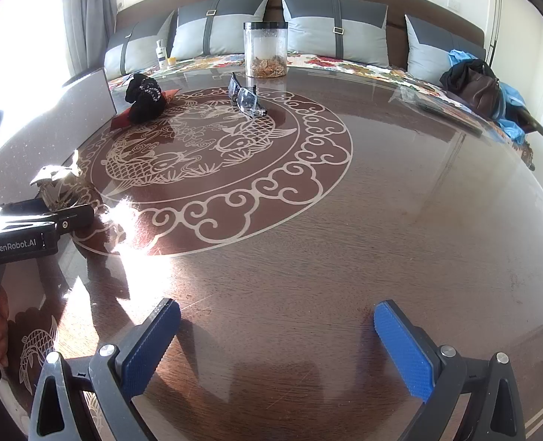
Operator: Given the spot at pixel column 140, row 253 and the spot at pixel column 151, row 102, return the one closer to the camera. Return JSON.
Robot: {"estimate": "spot at pixel column 140, row 253"}
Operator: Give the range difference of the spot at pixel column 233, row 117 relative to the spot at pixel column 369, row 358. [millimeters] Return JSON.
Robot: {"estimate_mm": 159}
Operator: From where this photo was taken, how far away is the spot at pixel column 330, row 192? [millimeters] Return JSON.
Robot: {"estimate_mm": 165}
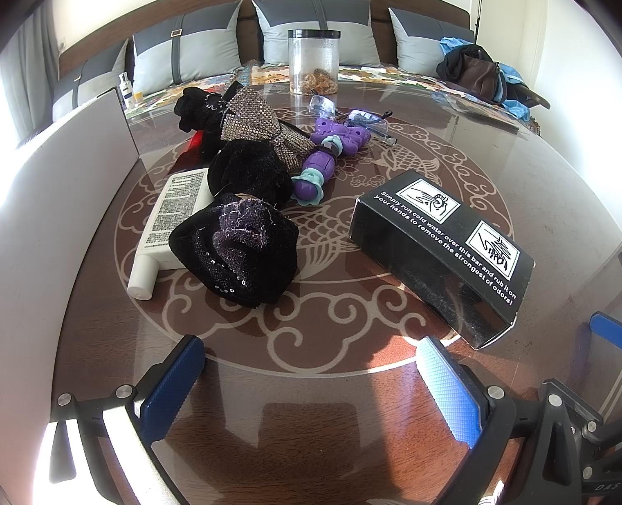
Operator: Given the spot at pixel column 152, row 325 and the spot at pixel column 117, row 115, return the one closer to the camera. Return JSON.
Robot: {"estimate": "spot at pixel column 152, row 325"}
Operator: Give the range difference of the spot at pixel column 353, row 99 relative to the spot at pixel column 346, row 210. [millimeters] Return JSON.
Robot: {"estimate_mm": 169}
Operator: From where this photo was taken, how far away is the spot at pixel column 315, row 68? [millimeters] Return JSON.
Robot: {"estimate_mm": 324}
